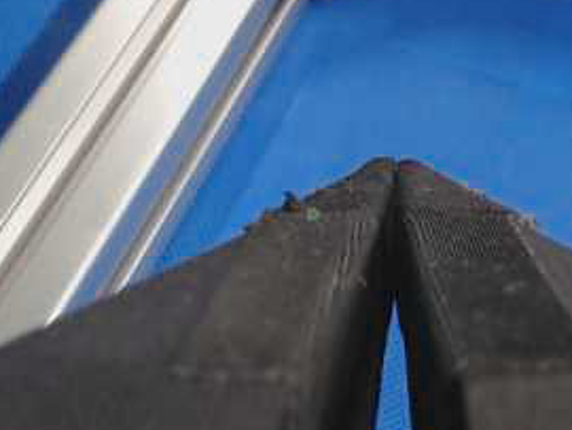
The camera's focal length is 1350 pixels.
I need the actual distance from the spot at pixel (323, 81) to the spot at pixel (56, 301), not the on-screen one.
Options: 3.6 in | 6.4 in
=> 3.6 in
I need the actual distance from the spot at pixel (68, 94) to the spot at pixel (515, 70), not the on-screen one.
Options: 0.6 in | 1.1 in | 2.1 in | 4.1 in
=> 4.1 in
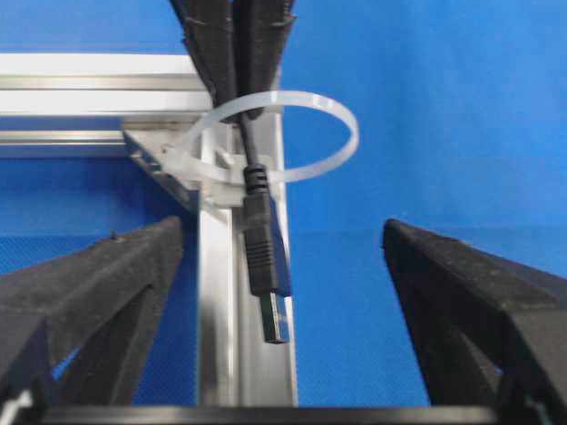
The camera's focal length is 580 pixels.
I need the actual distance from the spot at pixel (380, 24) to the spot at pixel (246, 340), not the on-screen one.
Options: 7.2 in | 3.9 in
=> 7.2 in
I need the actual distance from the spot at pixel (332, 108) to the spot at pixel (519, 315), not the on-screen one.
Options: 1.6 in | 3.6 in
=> 3.6 in
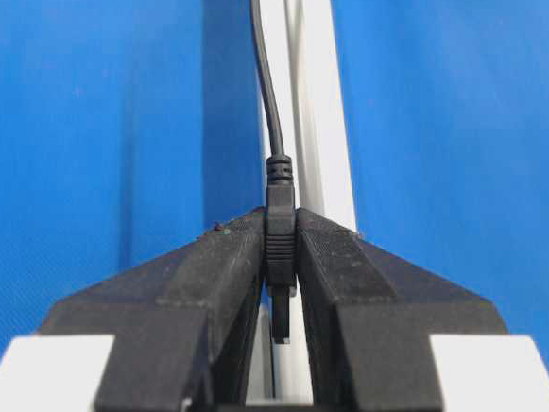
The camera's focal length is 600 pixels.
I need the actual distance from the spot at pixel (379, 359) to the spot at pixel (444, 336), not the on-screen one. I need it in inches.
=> 0.3 in
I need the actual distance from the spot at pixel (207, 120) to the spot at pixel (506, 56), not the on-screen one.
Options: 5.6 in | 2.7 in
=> 5.6 in
